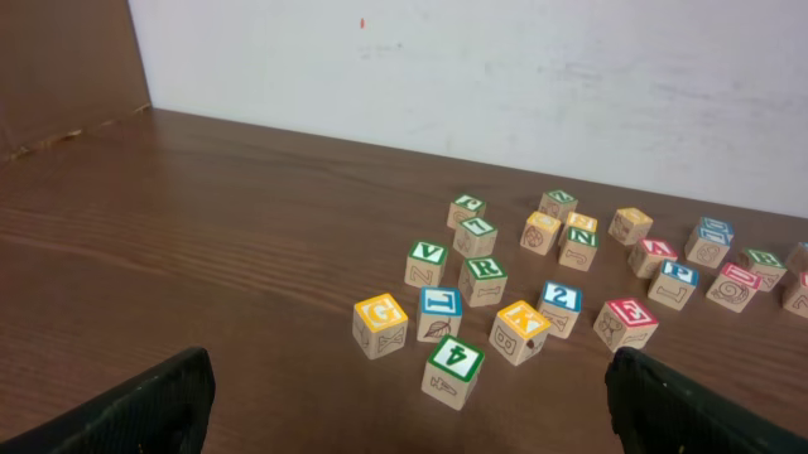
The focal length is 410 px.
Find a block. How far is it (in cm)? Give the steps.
Location: (380, 317)
Edges: (370, 299), (390, 352)
Size in the image = √((390 - 370)² + (352 - 299)²) = 57 px
True size ≈ 4.1 cm
Distance = focal length · true size / size in the image = 410 · 4.1 / 57 = 29.5 cm
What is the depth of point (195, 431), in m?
0.088
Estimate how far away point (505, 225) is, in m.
0.469
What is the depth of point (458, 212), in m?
0.437
